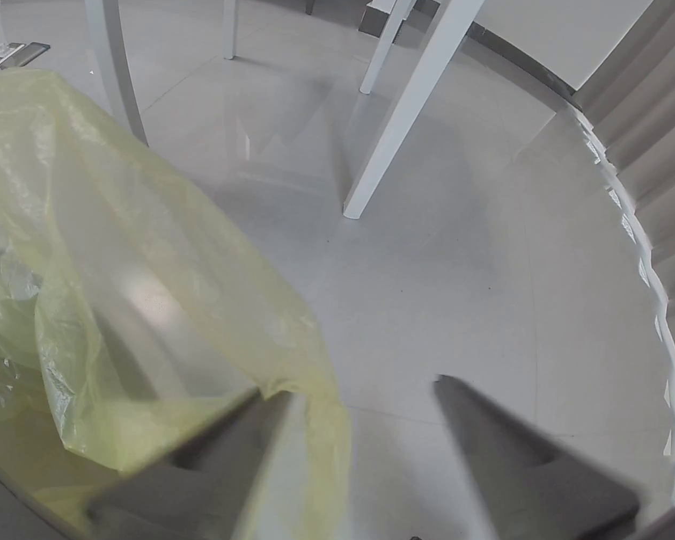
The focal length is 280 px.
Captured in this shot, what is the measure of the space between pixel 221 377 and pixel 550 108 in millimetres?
1651

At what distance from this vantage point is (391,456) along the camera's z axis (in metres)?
0.298

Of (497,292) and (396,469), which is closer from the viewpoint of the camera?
(396,469)

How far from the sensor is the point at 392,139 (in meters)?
0.277

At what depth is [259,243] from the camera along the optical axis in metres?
0.367

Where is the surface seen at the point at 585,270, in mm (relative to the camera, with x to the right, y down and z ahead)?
(607, 18, 535)

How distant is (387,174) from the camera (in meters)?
0.478

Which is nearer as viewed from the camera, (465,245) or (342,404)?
(342,404)

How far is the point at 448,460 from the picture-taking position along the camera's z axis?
0.307 metres

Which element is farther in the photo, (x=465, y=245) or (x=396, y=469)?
(x=465, y=245)

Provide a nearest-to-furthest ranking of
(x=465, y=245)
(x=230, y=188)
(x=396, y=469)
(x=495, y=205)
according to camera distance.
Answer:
(x=396, y=469) < (x=230, y=188) < (x=465, y=245) < (x=495, y=205)

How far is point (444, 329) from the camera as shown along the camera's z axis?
1.252ft

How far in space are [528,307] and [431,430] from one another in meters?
0.286

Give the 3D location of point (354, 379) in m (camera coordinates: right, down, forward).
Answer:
(0.020, 0.132, 0.327)

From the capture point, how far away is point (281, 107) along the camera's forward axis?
1.591ft

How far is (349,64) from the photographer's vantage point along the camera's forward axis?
0.624m

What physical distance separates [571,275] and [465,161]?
363mm

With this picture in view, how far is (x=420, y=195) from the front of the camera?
478mm

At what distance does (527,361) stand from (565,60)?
1.766 metres

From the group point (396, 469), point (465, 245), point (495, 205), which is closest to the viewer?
point (396, 469)

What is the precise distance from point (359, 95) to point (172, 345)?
1.990 ft

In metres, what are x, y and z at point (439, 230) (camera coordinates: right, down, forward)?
(0.175, -0.066, 0.455)

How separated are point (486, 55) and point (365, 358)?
5.215 feet
